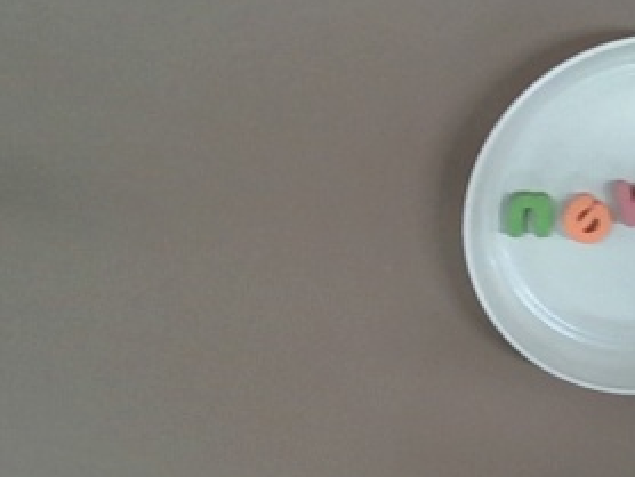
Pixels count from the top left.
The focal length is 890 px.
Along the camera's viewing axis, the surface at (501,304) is 47.2 cm out.
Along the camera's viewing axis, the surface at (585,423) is 50.8 cm out.
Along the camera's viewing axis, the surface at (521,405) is 51.0 cm out.
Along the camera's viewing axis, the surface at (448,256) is 48.6 cm out.
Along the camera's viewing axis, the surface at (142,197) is 50.0 cm out.
